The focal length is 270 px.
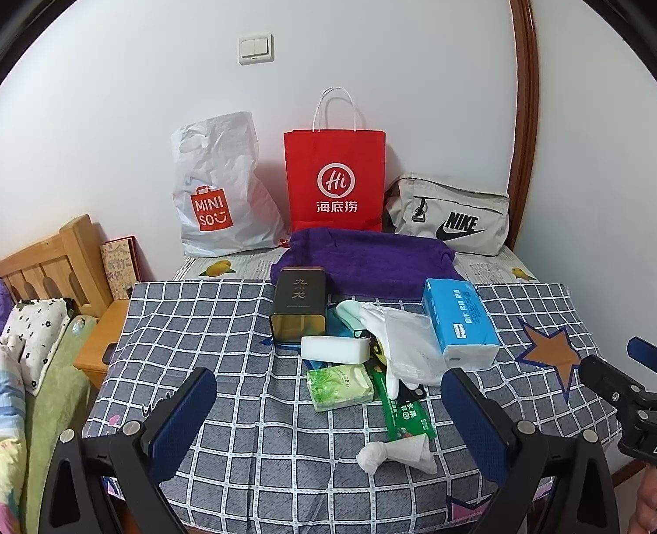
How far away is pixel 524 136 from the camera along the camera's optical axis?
61.5 centimetres

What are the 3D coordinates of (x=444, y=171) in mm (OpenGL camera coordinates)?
(346, 295, -720)

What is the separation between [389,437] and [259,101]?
756 mm

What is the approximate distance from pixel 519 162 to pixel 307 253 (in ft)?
2.42

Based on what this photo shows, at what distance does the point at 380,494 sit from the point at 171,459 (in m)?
0.24

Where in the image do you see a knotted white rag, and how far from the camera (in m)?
[395,456], 0.225 m

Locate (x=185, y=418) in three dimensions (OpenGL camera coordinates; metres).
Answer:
(-0.050, -0.050, -0.072)

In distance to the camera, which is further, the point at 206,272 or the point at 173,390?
the point at 206,272

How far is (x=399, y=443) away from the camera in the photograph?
0.24 metres

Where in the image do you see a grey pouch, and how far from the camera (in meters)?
(452, 217), 0.608 meters

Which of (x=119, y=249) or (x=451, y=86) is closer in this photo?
(x=451, y=86)

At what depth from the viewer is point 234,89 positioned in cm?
56.7

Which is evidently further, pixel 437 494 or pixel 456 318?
pixel 456 318

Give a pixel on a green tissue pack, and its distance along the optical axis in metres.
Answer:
(339, 386), 0.293 metres

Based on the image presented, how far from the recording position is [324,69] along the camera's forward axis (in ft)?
1.84

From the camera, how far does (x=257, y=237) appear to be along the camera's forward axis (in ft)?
1.99

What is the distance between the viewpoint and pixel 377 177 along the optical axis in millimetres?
594

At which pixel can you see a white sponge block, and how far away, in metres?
[334,350], 0.320 metres

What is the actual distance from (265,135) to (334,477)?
73.1cm

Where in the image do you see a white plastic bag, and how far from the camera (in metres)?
[216,186], 0.503 metres

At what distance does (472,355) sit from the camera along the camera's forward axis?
1.043ft

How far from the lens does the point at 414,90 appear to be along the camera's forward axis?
59.6cm

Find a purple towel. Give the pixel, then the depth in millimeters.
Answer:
[369, 260], 585 millimeters
